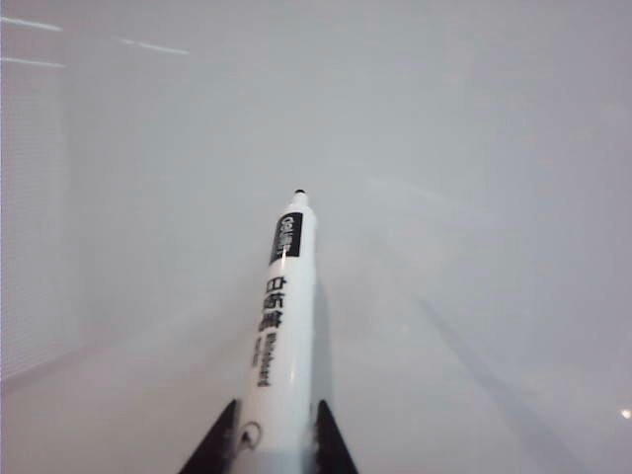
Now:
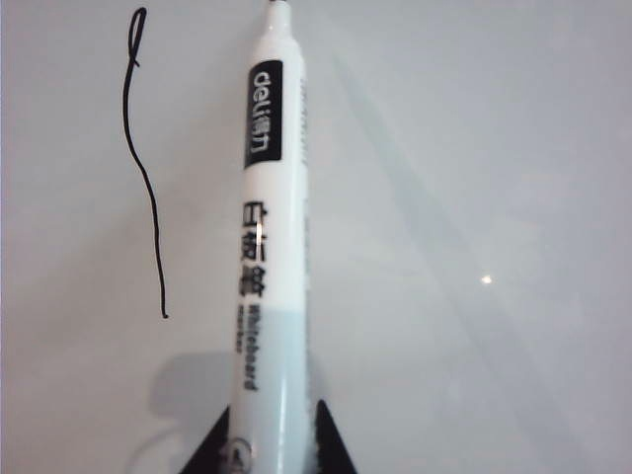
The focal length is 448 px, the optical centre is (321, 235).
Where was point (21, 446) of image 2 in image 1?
out of view
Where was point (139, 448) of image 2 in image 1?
out of view
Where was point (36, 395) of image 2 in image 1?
out of view
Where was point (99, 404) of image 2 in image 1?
out of view
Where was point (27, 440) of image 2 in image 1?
out of view
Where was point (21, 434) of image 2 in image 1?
out of view
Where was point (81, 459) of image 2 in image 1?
out of view
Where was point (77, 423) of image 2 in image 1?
out of view
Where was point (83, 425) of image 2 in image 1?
out of view
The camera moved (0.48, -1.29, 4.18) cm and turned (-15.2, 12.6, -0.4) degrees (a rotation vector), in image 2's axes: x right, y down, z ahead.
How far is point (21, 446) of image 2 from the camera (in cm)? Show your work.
In image 1: out of view, so can't triangulate
Depth by eye ≈ 30.5 cm
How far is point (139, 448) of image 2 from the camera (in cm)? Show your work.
In image 1: out of view, so can't triangulate
Depth by eye ≈ 27.8 cm
